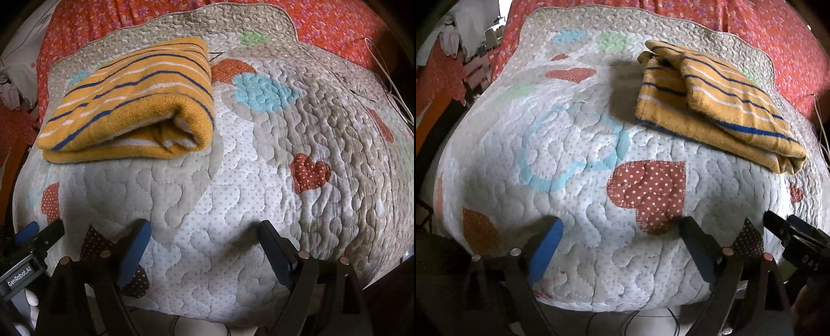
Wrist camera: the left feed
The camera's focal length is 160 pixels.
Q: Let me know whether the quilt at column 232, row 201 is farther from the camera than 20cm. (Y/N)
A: N
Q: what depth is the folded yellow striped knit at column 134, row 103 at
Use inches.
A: 3in
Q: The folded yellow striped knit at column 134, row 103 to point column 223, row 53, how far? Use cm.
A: 32cm
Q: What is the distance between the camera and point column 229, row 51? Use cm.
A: 27cm
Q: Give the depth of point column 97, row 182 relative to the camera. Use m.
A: 0.12m
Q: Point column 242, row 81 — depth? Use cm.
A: 19cm
